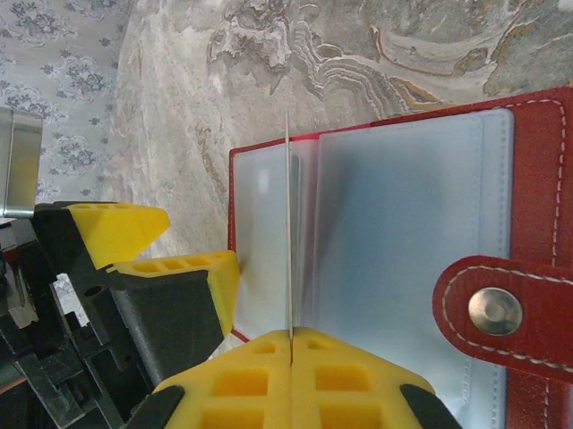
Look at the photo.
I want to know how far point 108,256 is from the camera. Close to 23.4 cm.
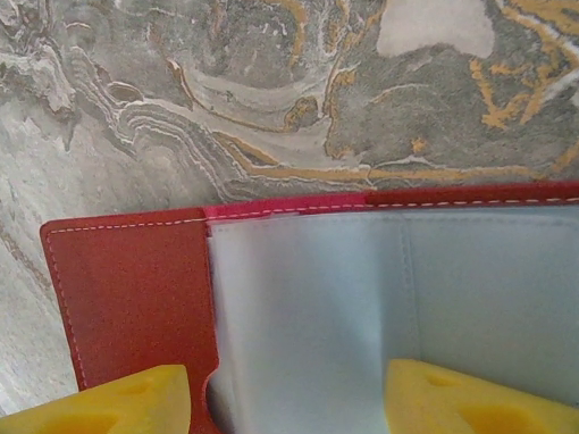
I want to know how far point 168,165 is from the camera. Close to 13.1 cm.
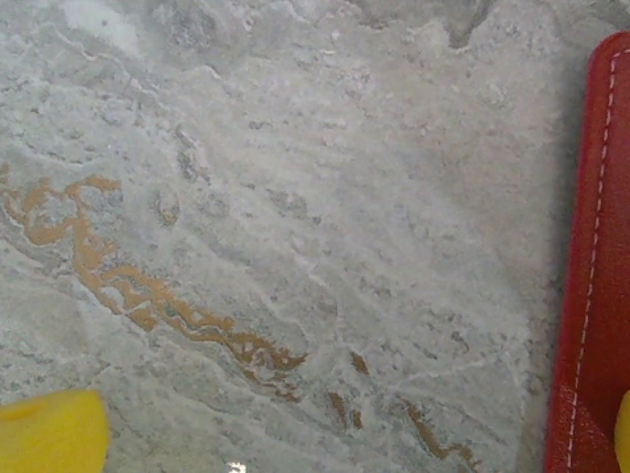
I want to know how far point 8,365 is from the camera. Close to 10.8 cm.
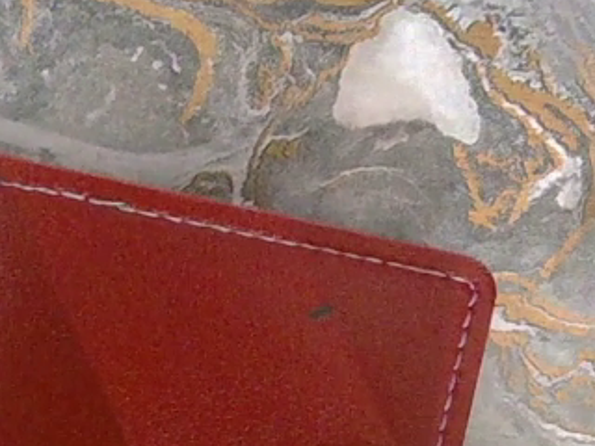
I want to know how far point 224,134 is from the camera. Close to 10.3 cm.
